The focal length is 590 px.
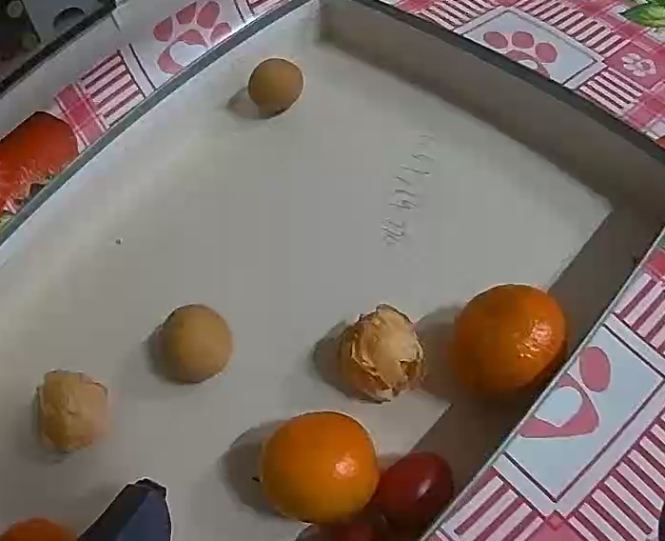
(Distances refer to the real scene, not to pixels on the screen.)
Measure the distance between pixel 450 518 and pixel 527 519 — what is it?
0.083ft

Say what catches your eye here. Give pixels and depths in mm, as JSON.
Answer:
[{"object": "white tray", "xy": [285, 208], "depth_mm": 245}, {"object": "orange", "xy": [319, 467], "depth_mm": 159}]

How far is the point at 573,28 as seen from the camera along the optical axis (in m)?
0.29

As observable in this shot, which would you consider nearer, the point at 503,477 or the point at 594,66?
the point at 503,477

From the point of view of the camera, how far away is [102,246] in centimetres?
25.5

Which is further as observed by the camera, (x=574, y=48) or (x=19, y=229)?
(x=574, y=48)

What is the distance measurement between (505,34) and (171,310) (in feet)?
0.72

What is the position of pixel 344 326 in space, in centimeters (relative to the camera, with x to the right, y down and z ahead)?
(0.4, 2.0, 21.2)

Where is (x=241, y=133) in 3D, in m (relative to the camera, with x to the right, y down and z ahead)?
(-0.045, -0.065, 0.274)

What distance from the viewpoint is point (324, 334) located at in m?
0.21

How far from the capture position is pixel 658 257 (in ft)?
0.68

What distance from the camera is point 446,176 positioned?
23.9 cm

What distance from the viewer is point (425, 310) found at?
0.21 m

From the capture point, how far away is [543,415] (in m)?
0.18

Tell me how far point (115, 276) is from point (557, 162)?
19.6 cm

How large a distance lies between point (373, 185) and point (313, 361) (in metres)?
0.08

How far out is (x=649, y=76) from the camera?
260mm

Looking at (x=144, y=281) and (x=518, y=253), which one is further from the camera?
(x=144, y=281)
